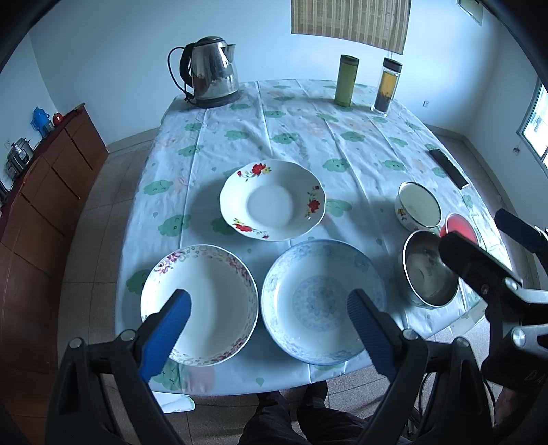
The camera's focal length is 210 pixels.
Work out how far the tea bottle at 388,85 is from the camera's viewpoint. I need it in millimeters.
473 mm
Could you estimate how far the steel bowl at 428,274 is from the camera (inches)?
10.9 in
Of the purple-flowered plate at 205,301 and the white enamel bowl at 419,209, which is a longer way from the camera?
the white enamel bowl
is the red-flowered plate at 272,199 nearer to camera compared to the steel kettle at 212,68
yes
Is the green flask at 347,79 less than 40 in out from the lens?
yes
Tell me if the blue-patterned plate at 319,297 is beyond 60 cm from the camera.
no
